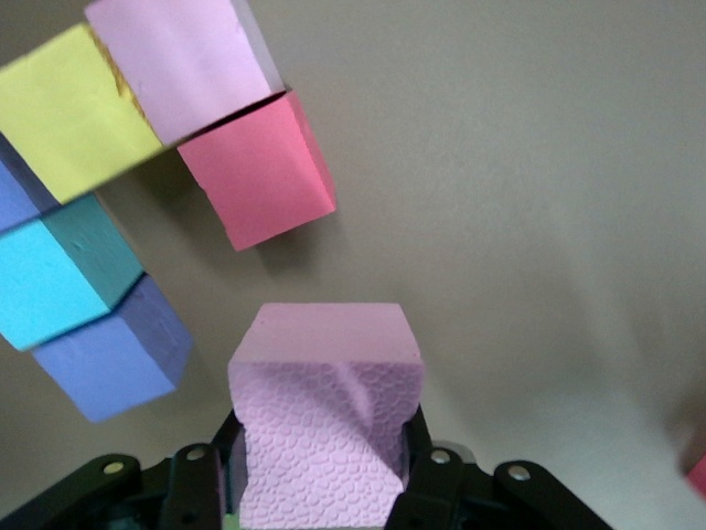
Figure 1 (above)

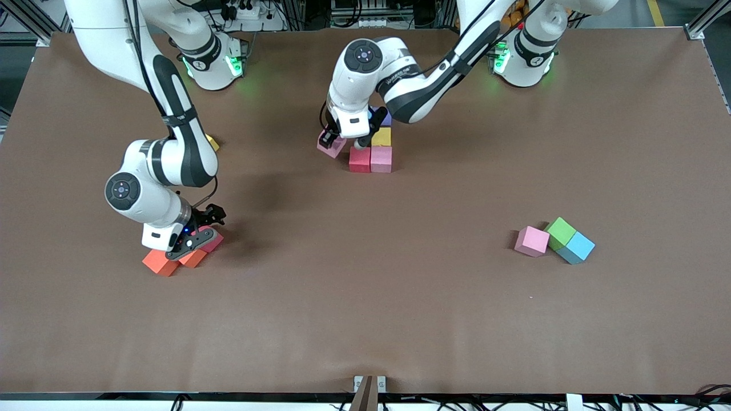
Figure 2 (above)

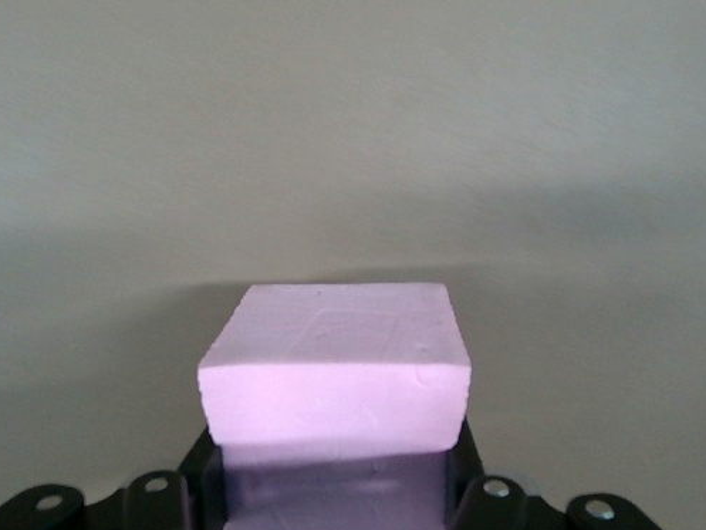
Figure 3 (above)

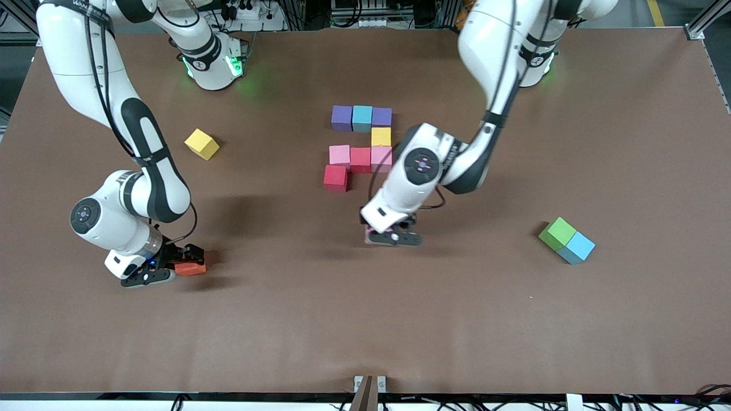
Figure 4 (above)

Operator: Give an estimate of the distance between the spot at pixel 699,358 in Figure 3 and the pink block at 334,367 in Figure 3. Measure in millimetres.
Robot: 236mm
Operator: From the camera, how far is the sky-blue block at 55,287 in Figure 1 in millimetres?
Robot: 226mm
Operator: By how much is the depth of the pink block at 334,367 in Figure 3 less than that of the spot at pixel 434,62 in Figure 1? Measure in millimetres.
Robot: 116mm
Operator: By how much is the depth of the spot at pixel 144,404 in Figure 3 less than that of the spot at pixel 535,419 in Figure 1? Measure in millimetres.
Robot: 129mm
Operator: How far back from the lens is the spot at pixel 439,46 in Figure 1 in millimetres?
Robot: 242mm
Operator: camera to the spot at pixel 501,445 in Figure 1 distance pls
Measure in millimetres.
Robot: 377mm
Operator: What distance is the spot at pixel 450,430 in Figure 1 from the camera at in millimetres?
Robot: 366mm
